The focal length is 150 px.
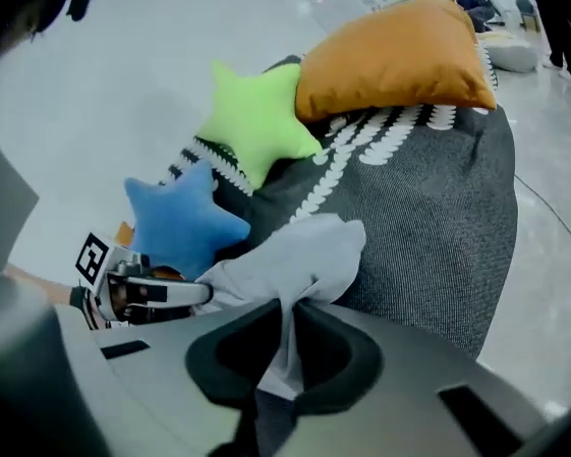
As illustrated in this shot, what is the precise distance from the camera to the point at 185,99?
39.0cm

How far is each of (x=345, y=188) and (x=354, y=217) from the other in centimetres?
5.8

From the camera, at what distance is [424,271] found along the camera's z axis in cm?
11.4

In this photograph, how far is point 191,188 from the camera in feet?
1.124

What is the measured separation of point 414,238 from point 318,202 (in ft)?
0.523

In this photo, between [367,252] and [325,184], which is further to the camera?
[325,184]

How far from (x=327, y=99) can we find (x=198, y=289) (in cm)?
40.7

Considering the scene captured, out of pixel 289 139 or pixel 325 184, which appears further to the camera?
pixel 289 139

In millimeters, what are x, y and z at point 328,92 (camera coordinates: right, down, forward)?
(87, -278, 241)

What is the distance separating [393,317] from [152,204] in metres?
0.482

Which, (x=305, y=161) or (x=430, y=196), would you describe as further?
(x=305, y=161)

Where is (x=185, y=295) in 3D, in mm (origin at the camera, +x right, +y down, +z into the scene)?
(-111, 76, 148)

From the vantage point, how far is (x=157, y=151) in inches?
16.04

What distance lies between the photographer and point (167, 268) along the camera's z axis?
0.350 m

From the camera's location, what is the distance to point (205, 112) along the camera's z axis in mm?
441

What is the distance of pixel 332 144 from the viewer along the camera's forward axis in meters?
0.333

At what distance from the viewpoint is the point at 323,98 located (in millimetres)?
263
